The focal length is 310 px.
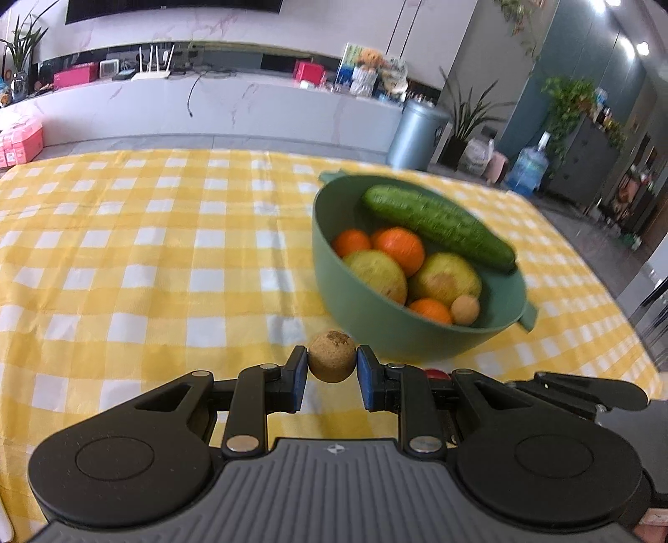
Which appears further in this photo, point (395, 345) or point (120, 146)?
point (120, 146)

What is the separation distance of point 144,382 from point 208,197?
234mm

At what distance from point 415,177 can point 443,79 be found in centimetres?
174.4

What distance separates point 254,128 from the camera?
56.83 inches

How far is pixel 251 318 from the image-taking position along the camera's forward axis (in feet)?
0.78

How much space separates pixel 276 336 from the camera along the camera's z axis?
23.3 centimetres

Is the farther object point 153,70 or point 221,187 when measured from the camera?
point 153,70

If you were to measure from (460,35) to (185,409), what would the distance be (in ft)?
7.59

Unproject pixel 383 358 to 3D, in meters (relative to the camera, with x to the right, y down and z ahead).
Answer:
(0.038, 0.062, 0.237)

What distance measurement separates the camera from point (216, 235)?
0.29m

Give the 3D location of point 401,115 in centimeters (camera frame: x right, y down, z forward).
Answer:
(37.9, -93.7, 158.4)

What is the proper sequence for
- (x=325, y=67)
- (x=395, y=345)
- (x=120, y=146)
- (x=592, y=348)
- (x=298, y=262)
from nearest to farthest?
1. (x=395, y=345)
2. (x=298, y=262)
3. (x=592, y=348)
4. (x=120, y=146)
5. (x=325, y=67)

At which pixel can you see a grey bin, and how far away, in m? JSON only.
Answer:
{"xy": [416, 134], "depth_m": 1.483}

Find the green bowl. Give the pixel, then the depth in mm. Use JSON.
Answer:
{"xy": [376, 330], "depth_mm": 206}

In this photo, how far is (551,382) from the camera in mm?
157

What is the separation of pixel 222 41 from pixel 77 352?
70.03 inches

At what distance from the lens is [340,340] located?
0.480 ft

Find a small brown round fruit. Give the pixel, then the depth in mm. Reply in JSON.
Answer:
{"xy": [332, 355], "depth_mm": 141}

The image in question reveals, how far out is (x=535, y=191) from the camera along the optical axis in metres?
2.31

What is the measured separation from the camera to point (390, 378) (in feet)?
0.35
